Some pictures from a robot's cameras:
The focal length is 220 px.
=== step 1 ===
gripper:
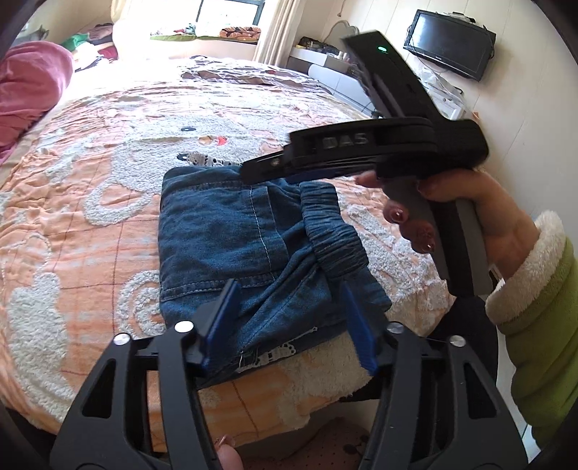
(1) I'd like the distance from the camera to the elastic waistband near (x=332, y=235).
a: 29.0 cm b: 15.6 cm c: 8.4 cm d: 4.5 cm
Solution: b
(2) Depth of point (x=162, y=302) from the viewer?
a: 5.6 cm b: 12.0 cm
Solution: b
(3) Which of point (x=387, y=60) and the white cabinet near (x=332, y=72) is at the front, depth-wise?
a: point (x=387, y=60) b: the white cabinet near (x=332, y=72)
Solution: a
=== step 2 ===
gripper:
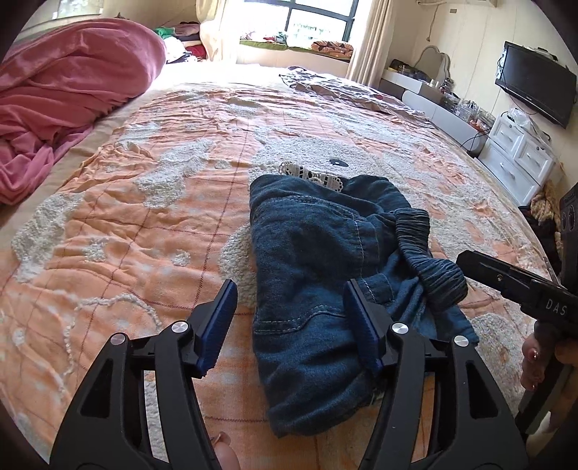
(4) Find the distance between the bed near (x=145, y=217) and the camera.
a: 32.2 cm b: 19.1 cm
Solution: b
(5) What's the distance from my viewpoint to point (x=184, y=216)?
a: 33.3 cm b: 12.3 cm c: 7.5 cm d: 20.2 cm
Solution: d
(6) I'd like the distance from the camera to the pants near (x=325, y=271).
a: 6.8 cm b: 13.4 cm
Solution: b
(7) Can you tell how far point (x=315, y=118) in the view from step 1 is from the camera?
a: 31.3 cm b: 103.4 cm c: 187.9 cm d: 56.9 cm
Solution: d
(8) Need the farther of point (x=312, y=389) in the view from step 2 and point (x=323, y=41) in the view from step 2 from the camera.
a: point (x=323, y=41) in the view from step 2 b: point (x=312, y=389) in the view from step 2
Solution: a
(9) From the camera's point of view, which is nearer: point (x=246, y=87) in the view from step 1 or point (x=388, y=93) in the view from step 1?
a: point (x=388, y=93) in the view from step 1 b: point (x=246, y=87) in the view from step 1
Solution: a
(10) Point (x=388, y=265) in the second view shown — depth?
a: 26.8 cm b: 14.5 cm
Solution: b
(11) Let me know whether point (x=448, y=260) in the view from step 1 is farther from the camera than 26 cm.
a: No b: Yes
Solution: a
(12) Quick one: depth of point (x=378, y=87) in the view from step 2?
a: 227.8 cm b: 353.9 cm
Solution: a
